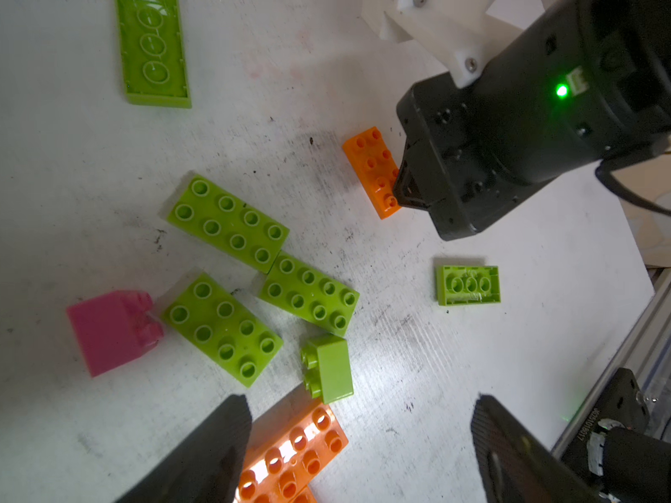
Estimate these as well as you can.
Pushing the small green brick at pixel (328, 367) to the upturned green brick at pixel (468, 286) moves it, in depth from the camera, farther
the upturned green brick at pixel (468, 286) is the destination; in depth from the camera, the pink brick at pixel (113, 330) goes farther
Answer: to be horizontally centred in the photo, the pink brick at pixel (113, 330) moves right.
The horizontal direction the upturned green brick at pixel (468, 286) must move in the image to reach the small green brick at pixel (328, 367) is left.
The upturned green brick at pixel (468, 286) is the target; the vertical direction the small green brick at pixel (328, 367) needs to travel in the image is up.
